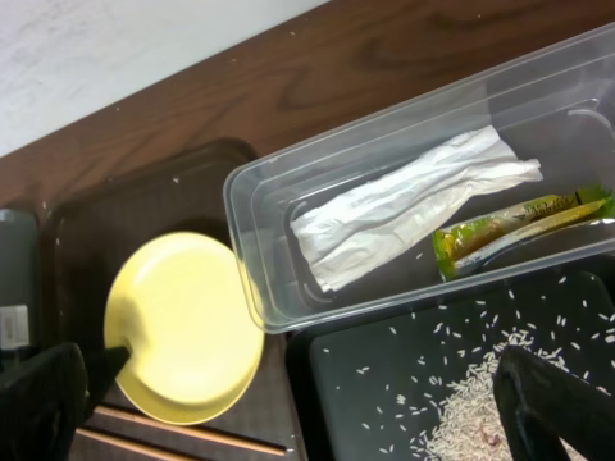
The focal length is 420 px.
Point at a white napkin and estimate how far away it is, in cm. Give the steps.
Position in the image: (355, 232)
Endpoints: (306, 259), (510, 148)
Size in pixels = sqrt((510 - 306)^2 + (259 - 148)^2) = 232 px
Real size: about 19.8 cm
Distance = focal length * real size / size in pixels = 420 * 19.8 / 232 = 35.8 cm
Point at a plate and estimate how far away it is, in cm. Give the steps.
Position in the image: (178, 319)
Endpoints: (148, 244), (212, 416)
Size in pixels = sqrt((212 - 148)^2 + (416 - 244)^2) = 184 px
Real size: about 19.0 cm
Distance = focal length * real size / size in pixels = 420 * 19.0 / 184 = 43.4 cm
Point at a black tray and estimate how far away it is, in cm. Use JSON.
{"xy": [341, 395], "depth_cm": 37.3}
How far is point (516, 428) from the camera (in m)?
0.086
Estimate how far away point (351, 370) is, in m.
0.373
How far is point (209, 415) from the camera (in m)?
0.395
